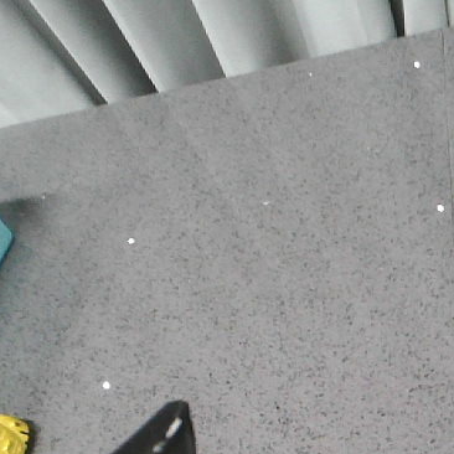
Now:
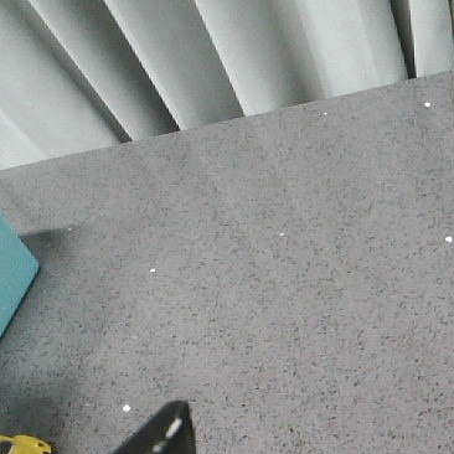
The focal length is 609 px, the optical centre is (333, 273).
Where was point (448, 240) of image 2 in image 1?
[439, 208]
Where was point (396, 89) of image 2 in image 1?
[384, 49]
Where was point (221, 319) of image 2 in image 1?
[203, 292]
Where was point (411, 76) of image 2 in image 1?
[400, 34]
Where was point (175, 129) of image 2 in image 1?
[153, 91]
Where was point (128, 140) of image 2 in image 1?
[103, 103]
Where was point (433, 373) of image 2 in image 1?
[424, 349]
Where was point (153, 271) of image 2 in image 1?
[131, 241]
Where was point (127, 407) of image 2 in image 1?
[107, 384]
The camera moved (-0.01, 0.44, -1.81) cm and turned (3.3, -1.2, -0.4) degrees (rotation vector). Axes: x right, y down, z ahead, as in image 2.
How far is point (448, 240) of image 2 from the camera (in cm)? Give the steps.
In image 1: (439, 208)
Lens distortion: small
With the camera's turn undone = (439, 208) rotated by (-3.3, 1.2, 0.4) degrees = (452, 244)
Shift in x = 452 − 448 = 4 px, too small to triangulate
Estimated depth ≈ 47.3 cm
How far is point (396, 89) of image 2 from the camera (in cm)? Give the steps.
In image 1: (384, 49)
Lens distortion: small
With the camera's turn undone = (384, 49) rotated by (-3.3, 1.2, 0.4) degrees = (397, 88)
Shift in x = 397 − 396 = 1 px, too small to triangulate
Estimated depth ≈ 63.0 cm
